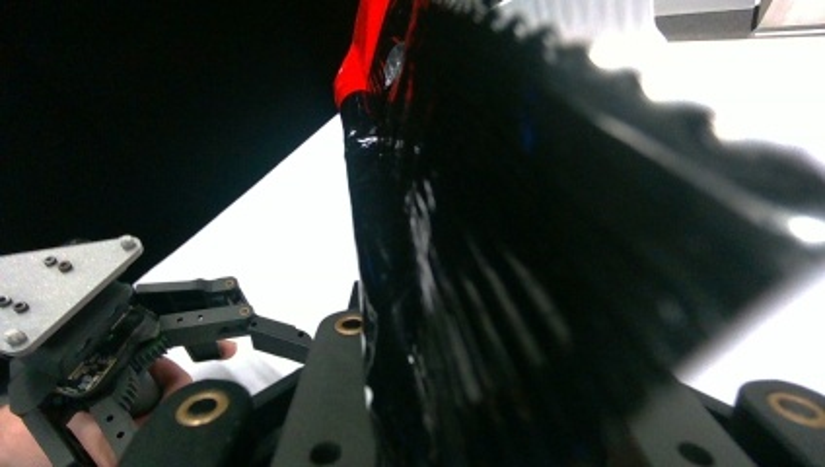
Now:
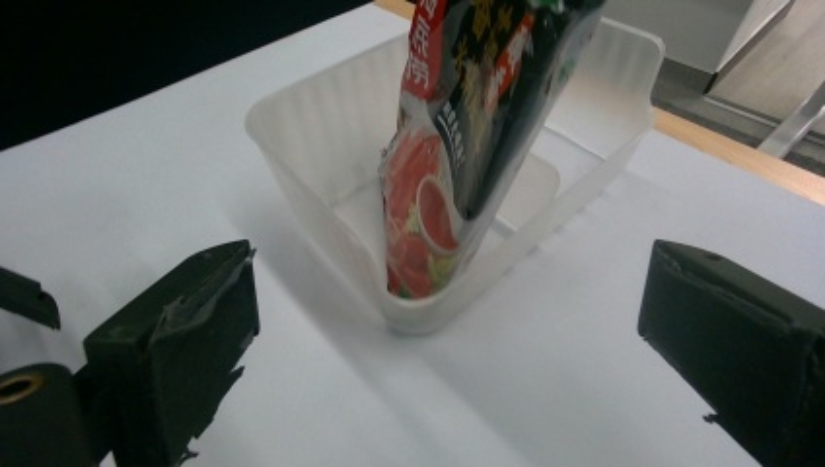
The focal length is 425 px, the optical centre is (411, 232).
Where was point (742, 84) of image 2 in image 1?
[791, 7]
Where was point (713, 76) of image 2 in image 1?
[754, 10]
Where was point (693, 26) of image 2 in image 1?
out of view
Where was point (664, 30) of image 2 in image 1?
out of view
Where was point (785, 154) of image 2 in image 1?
out of view
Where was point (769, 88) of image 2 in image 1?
out of view
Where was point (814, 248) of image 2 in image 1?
out of view
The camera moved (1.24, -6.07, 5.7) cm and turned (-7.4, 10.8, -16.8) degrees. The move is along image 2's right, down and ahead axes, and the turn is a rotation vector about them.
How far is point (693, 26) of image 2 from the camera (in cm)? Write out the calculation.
Match in image 1: out of view, so can't triangulate
Depth by eye ≈ 139.5 cm
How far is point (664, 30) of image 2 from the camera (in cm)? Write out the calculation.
Match in image 1: out of view, so can't triangulate
Depth by eye ≈ 145.9 cm
